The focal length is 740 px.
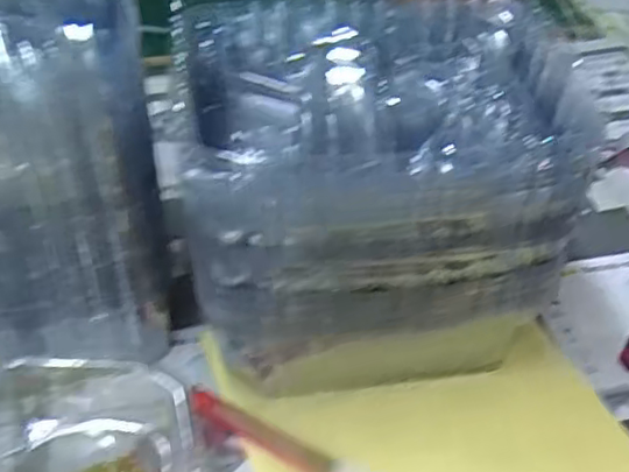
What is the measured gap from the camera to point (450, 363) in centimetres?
45.1

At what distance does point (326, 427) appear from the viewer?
43.2 cm

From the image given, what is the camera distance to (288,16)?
42.6 cm

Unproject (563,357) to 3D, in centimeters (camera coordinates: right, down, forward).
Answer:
(16.0, 7.8, 46.4)

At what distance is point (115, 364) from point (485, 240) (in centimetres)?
22.2

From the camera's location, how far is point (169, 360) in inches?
17.74

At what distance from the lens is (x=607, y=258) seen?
0.54 metres

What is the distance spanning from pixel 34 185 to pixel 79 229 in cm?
3.4

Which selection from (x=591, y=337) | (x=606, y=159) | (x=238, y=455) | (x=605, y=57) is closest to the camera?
(x=238, y=455)

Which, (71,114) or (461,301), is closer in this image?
(71,114)

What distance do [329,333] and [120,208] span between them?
0.13 meters

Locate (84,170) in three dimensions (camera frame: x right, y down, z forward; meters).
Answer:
(-0.103, -0.029, 0.344)

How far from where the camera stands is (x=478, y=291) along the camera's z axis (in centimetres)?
38.9

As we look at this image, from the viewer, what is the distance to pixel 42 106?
1.061 ft

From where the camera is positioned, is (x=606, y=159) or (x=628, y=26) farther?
(x=628, y=26)

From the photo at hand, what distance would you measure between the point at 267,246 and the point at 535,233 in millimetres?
137

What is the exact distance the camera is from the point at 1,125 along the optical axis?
1.056ft

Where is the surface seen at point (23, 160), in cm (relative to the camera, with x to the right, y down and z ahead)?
(-12.3, -3.2, 32.9)

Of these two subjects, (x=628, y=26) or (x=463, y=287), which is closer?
(x=463, y=287)

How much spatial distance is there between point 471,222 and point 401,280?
1.77 inches

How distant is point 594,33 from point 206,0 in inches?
20.33

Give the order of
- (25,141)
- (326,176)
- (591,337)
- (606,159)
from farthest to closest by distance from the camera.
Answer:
(606,159)
(591,337)
(326,176)
(25,141)

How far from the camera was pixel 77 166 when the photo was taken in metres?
0.34
